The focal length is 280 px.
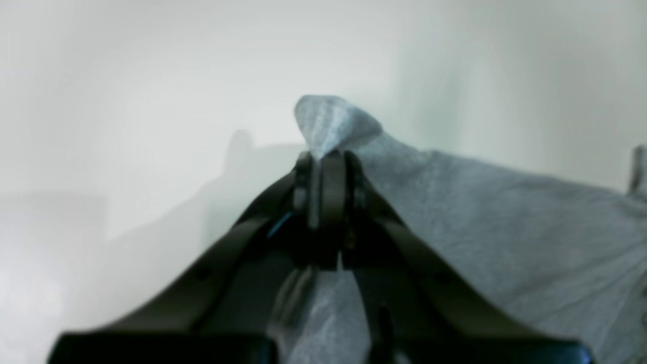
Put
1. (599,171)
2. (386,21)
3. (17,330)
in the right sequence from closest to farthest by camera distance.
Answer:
(17,330) → (386,21) → (599,171)

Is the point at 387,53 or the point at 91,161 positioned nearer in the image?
the point at 91,161

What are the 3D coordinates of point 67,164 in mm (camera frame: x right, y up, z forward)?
(-137, 11, 143)

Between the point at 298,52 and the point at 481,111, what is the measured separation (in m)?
0.160

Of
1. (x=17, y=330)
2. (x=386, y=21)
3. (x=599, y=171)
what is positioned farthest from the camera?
(x=599, y=171)

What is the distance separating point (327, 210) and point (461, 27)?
8.70 inches

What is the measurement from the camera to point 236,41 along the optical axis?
17.0 centimetres

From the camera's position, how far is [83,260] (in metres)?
0.145

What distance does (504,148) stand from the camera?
240 millimetres

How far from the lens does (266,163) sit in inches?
6.96

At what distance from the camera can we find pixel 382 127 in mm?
200

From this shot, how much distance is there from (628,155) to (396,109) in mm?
299

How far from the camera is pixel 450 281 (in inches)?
2.45

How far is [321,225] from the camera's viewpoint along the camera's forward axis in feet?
0.313

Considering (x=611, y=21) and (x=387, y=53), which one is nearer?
(x=387, y=53)

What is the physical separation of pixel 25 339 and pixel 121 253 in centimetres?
6.0

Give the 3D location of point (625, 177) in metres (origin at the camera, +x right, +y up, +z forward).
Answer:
(0.326, 0.008, 0.296)

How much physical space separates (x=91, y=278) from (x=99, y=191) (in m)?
0.047

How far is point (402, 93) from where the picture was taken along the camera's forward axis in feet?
0.680

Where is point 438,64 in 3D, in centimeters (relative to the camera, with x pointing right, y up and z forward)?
(8.8, 9.6, 21.8)

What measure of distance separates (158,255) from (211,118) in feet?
0.279

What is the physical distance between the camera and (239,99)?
171 mm

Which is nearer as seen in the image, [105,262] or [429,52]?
[105,262]
